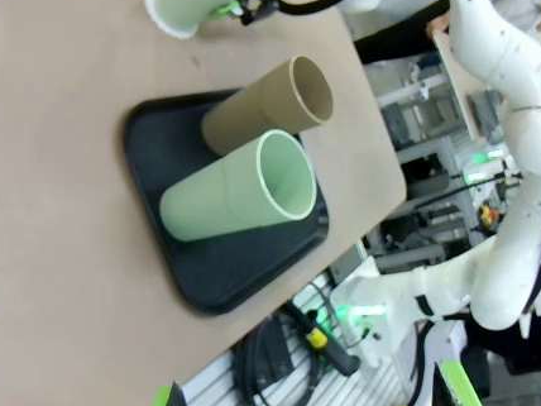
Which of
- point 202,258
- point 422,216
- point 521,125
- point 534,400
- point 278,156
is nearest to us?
point 278,156

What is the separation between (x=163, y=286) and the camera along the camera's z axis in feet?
1.587

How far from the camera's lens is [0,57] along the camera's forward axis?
1.275 feet

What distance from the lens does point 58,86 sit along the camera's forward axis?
0.438 m

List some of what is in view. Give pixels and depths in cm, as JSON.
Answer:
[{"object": "coaster", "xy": [152, 0], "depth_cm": 57.3}]

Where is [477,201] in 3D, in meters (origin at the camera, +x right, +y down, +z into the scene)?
(1.016, -0.009, 2.116)

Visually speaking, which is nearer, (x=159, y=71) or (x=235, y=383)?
(x=159, y=71)

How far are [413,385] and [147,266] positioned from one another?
98.8 centimetres

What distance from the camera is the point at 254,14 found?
0.596 m

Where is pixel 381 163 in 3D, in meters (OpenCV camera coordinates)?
(0.242, -0.087, 0.990)

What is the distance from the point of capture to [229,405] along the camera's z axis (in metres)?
0.690

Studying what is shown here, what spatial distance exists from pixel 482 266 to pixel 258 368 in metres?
0.461

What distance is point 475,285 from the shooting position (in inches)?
32.19

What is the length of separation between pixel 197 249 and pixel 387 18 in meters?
3.774

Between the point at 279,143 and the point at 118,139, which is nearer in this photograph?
the point at 279,143

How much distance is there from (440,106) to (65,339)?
286.0 cm

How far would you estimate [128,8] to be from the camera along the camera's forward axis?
0.537 meters

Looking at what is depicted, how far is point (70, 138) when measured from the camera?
0.437m
